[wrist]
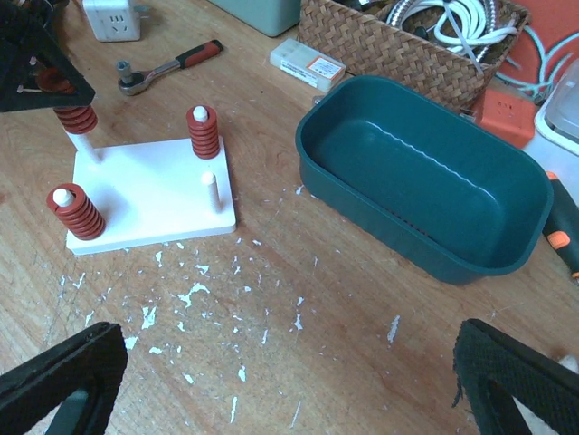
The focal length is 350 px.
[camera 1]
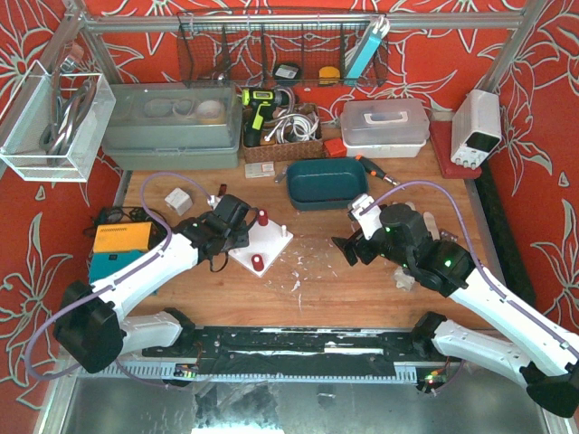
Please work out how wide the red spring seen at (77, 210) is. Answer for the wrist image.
2.8 cm.
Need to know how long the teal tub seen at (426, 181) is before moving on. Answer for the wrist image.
24.4 cm.
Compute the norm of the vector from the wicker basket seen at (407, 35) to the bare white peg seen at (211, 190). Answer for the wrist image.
29.6 cm.
